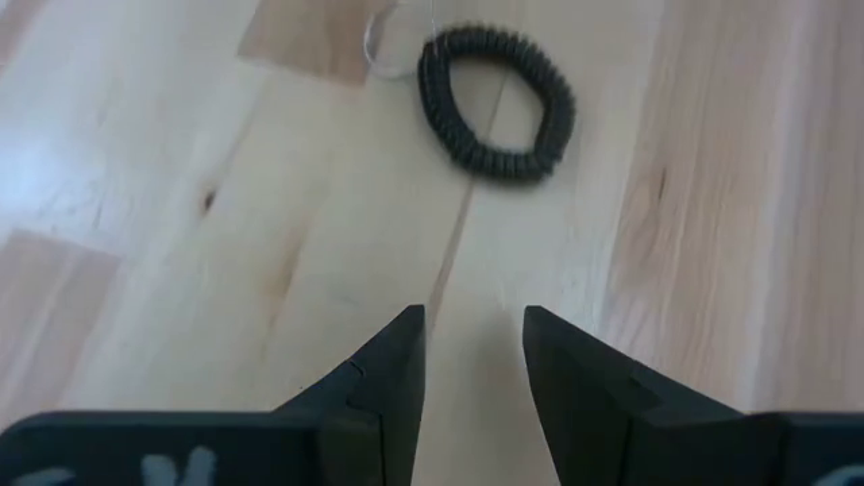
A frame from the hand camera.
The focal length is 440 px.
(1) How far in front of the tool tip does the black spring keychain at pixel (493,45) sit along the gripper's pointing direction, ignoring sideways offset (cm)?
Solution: Moving straight along its axis, the tool tip reaches the level of the black spring keychain at pixel (493,45) after 5.8 cm.
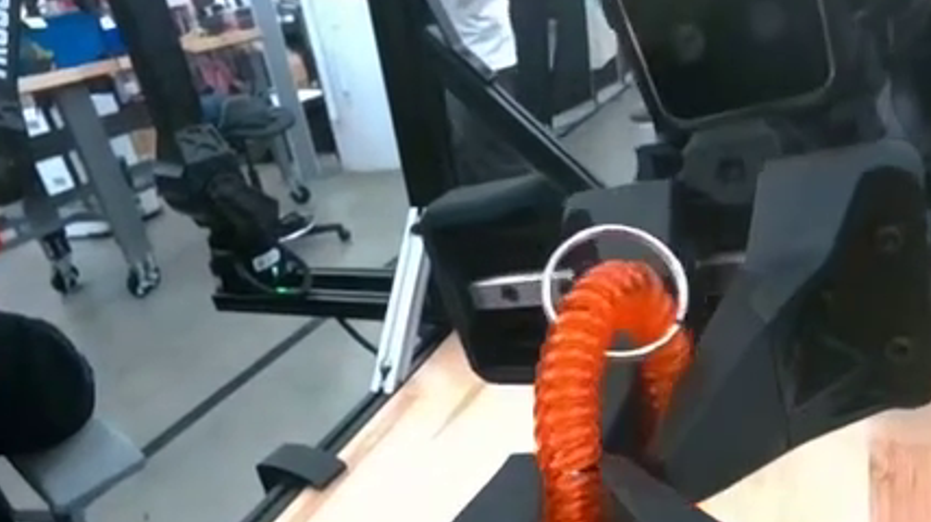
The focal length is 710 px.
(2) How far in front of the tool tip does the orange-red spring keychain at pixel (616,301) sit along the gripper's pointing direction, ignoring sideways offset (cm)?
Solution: Moving straight along its axis, the tool tip reaches the level of the orange-red spring keychain at pixel (616,301) after 2.2 cm.
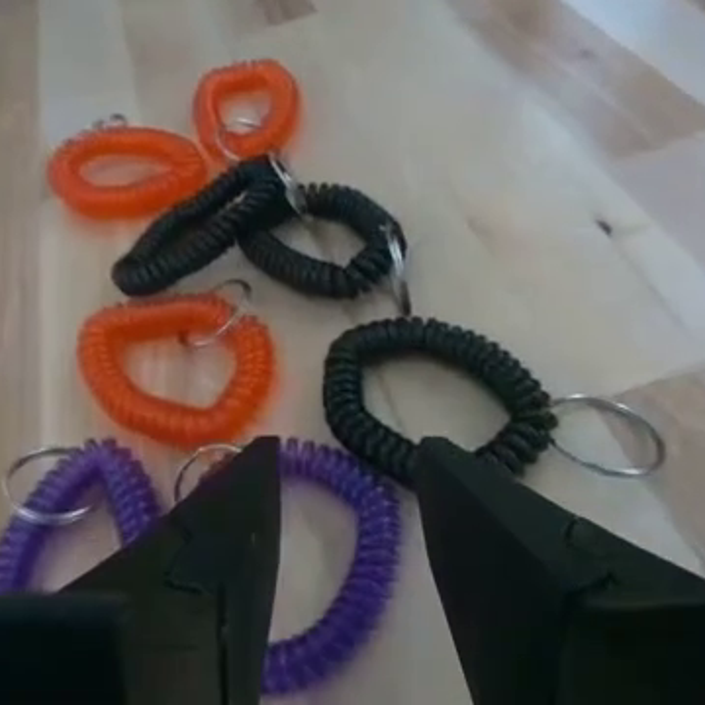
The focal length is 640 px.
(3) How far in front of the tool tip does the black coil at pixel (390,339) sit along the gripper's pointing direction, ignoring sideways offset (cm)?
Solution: Moving straight along its axis, the tool tip reaches the level of the black coil at pixel (390,339) after 5.8 cm.
